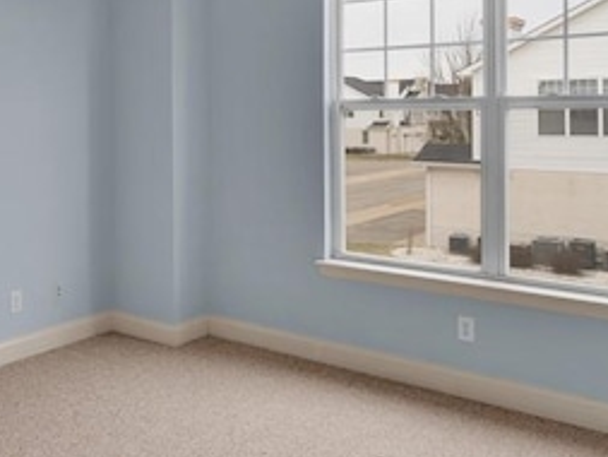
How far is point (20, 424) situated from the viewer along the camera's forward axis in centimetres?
306

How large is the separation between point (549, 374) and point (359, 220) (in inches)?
43.8

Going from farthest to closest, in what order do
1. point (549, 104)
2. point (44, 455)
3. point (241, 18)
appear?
1. point (241, 18)
2. point (549, 104)
3. point (44, 455)

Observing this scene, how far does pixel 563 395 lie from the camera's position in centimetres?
338

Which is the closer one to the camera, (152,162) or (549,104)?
(549,104)

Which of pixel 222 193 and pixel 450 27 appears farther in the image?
pixel 222 193

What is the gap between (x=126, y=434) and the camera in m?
3.04

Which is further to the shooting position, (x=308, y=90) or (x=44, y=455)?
(x=308, y=90)

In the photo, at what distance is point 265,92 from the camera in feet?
13.1

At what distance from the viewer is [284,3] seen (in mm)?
3842

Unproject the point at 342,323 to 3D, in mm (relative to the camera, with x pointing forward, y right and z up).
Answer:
(3919, 171, -468)

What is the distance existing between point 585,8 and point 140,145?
239cm

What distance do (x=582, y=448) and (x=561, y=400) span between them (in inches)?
10.4

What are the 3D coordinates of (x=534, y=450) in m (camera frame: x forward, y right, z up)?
(3.11, 0.85, -0.82)

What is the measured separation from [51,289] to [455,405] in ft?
7.07

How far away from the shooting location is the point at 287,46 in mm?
3871

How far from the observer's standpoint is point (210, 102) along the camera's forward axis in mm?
4207

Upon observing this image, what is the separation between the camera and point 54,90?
3.83m

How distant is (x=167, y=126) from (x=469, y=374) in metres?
1.99

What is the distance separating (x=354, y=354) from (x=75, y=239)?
5.47 feet

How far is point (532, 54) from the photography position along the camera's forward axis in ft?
10.9

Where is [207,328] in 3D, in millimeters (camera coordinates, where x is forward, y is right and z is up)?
(4377, -592, -574)

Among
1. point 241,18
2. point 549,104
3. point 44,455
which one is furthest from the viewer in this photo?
point 241,18
